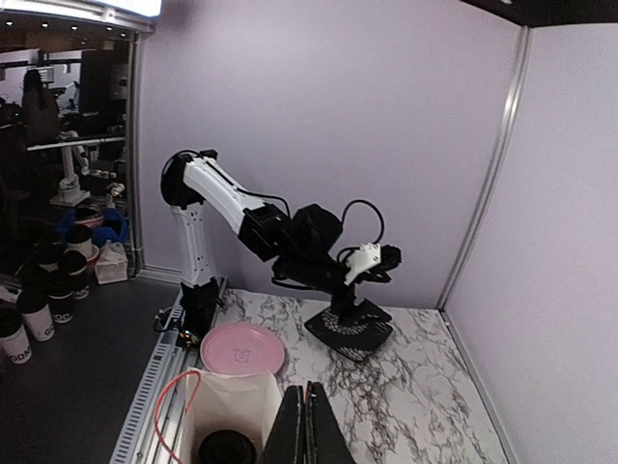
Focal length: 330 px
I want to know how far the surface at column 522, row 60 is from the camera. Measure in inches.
28.4 in
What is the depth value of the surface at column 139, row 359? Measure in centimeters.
68.1 cm
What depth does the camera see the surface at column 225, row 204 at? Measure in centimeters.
57.3 cm
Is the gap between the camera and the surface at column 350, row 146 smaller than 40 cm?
No
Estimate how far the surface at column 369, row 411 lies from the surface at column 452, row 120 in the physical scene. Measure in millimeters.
771 mm
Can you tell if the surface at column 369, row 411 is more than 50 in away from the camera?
No
